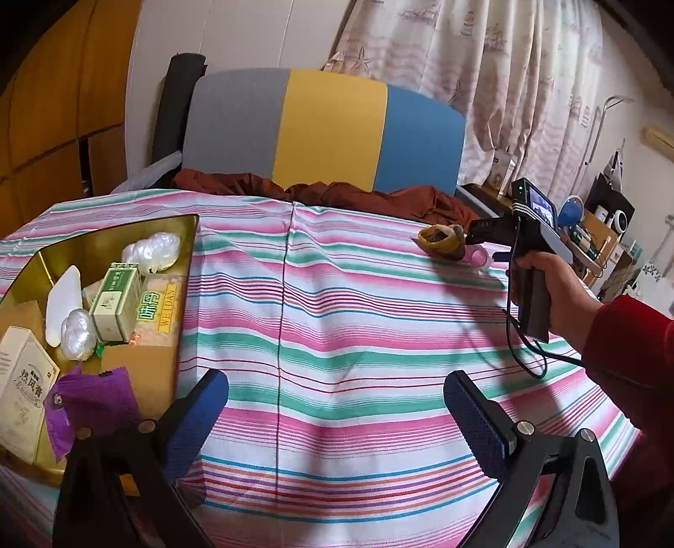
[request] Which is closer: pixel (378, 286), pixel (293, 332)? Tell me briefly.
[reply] Closer: pixel (293, 332)
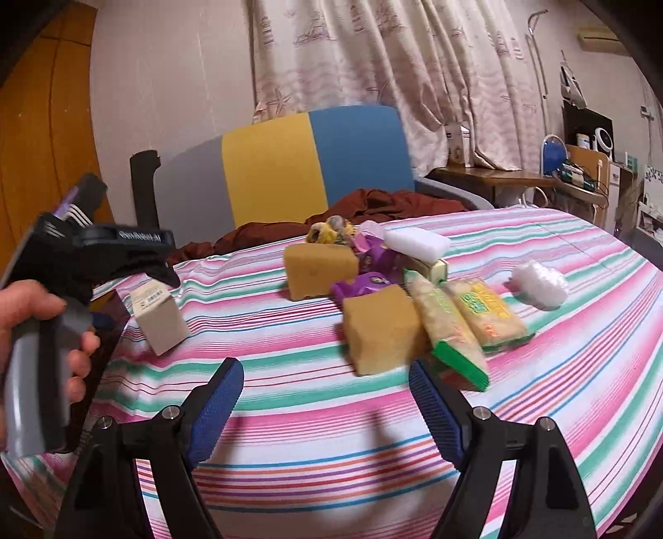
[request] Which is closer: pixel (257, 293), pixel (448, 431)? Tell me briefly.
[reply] Closer: pixel (448, 431)
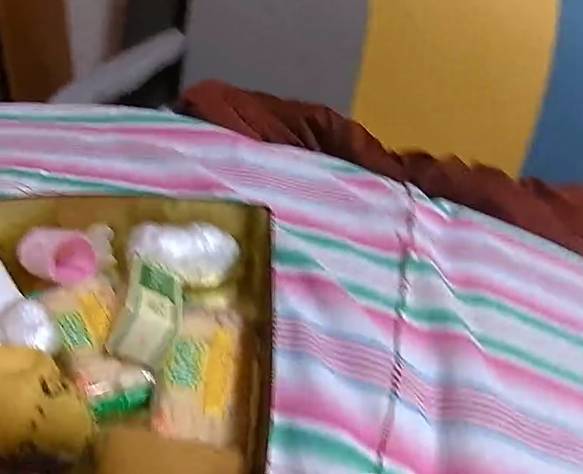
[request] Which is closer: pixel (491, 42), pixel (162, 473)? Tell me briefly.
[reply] Closer: pixel (162, 473)
